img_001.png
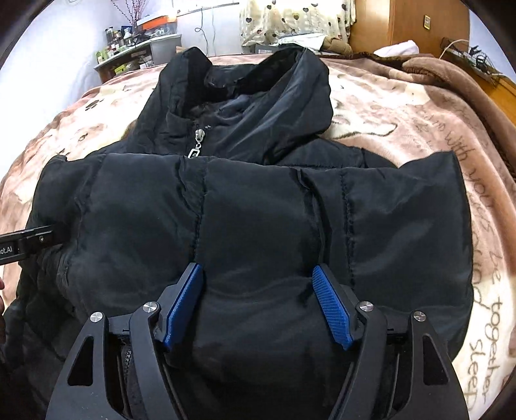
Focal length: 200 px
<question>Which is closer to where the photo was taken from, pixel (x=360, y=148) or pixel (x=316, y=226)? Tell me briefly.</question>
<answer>pixel (x=316, y=226)</answer>
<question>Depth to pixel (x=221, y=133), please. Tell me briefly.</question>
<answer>Looks like 19.7 cm.</answer>
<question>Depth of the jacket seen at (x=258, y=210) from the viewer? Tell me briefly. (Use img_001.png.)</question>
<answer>About 11.5 cm from the camera.</answer>
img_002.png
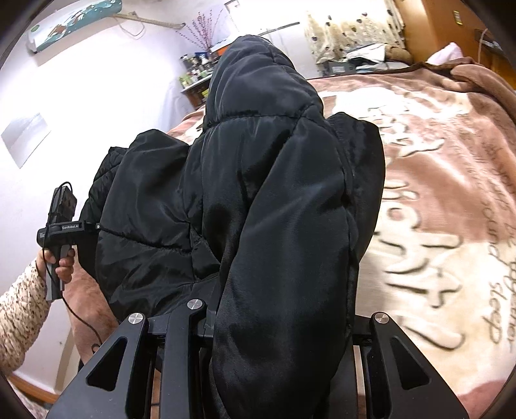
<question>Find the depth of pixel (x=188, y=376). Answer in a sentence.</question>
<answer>The camera is 3.9 cm from pixel (x=188, y=376).</answer>
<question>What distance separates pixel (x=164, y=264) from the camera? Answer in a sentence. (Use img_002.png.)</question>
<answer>Its depth is about 15.7 cm.</answer>
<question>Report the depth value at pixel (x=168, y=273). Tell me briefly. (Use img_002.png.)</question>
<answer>15.5 cm.</answer>
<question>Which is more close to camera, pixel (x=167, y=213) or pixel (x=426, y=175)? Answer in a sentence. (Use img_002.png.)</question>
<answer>Pixel (x=167, y=213) is nearer.</answer>
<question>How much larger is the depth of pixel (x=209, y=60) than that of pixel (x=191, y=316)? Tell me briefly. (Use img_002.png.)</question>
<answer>Just about 156.2 cm.</answer>
